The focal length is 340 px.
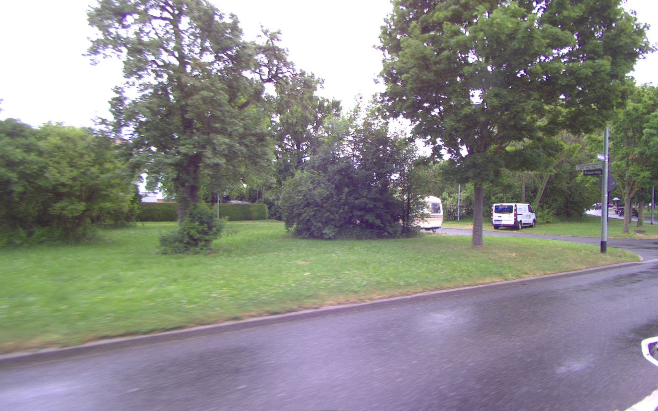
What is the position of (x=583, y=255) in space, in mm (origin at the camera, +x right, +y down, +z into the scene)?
(7602, 1374, 10169)

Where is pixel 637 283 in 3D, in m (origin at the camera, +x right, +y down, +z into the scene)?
(6.39, 1.51, 7.05)

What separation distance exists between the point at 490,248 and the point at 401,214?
664 cm

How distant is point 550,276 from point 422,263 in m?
3.04

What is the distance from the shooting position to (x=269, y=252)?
29.8 ft

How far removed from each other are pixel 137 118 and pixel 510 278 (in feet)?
38.7

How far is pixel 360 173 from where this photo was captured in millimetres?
15331

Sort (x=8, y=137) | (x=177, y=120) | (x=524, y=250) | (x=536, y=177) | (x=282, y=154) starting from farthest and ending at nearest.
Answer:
(x=282, y=154)
(x=536, y=177)
(x=8, y=137)
(x=524, y=250)
(x=177, y=120)

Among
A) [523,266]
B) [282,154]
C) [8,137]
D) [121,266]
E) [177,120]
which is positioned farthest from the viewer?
[282,154]

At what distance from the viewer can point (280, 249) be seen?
10321 mm

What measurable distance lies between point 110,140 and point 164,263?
19.2ft

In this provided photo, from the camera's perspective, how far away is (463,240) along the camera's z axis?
13.0m

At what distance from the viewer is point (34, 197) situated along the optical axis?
1267 centimetres

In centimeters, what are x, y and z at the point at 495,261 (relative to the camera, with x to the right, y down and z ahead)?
(403, 127, 831)

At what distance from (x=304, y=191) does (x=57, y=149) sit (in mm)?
9825

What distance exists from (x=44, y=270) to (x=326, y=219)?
10378 mm

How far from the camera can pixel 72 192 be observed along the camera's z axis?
13.2 metres

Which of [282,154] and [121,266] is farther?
[282,154]

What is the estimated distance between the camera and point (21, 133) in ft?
42.3

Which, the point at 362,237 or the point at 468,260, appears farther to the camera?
the point at 362,237

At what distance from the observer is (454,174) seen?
35.3ft

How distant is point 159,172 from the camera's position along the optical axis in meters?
10.6

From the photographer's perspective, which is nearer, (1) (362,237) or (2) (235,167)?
(2) (235,167)
